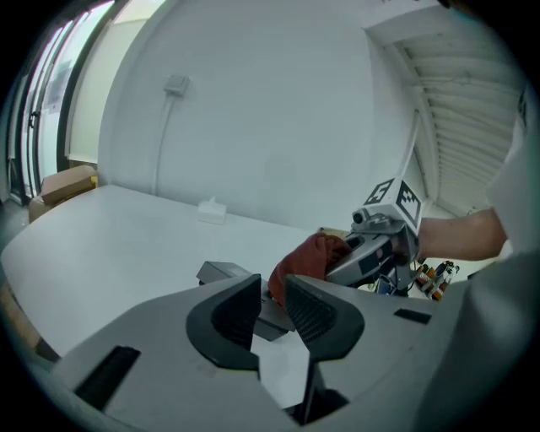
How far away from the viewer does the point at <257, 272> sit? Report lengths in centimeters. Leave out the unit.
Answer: 32.7
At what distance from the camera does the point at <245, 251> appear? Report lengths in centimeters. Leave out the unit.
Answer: 38.6
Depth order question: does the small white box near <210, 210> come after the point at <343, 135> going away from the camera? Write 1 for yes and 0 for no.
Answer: 0
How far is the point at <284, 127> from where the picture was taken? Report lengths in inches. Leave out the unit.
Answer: 20.6
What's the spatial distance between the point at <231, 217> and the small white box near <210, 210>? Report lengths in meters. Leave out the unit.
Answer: 0.123
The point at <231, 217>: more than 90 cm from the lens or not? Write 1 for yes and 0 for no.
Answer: 0
